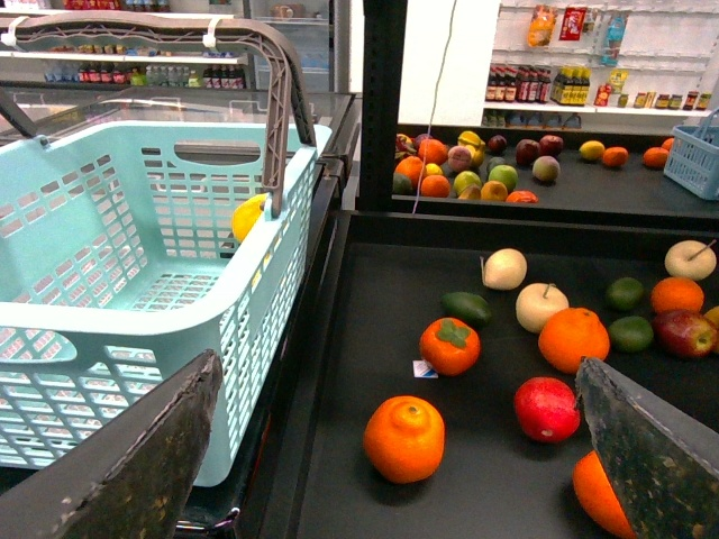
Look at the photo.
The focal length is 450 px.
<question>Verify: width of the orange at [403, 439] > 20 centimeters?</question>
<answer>Nope</answer>
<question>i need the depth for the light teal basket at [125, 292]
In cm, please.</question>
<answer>I'd say 53.5 centimeters.</answer>
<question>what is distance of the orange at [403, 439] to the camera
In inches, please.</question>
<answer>Maybe 18.6 inches.</answer>
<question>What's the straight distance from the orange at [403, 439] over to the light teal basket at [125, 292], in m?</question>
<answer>0.367 meters or so.</answer>
